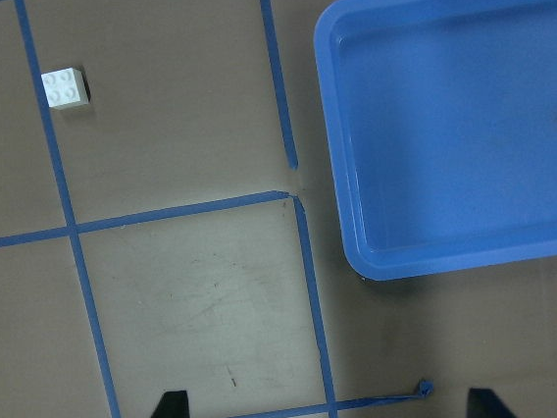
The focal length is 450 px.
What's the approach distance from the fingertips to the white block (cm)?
29.9
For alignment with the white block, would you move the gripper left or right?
left
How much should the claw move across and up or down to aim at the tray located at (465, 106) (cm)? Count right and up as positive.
15.4, 14.7
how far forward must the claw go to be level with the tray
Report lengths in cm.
31.0
